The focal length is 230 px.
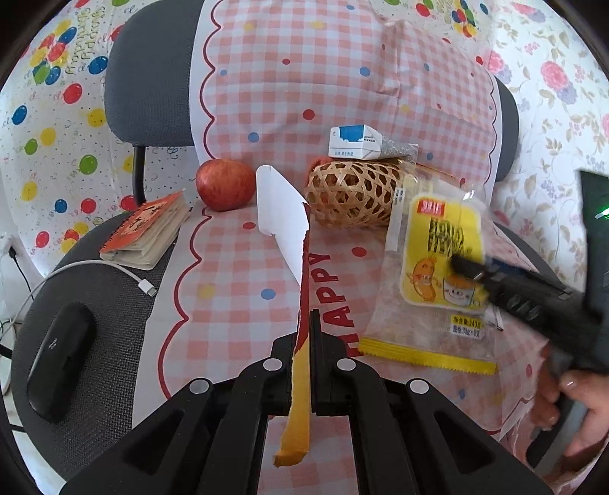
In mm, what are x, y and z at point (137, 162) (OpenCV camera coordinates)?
(-250, -144, 259)

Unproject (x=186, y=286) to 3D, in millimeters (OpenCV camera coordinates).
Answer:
(-104, 23, 183)

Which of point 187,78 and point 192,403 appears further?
point 187,78

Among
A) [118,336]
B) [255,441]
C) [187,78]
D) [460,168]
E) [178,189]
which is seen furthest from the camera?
[178,189]

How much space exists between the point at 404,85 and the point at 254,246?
31.2cm

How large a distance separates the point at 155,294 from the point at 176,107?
237 mm

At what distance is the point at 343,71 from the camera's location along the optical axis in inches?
8.84

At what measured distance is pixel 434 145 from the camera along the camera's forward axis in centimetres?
32.2

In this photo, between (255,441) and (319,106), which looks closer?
(255,441)

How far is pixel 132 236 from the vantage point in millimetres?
184

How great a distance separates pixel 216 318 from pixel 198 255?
3.16 inches

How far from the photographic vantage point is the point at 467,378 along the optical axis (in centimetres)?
13.4

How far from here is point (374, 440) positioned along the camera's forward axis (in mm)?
44

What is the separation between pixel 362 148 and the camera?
8.94 inches

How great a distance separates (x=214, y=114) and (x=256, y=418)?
316mm

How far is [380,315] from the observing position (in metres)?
0.17

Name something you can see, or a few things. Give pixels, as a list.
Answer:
- torn red-orange snack packet (300, 289)

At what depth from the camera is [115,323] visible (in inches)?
5.37
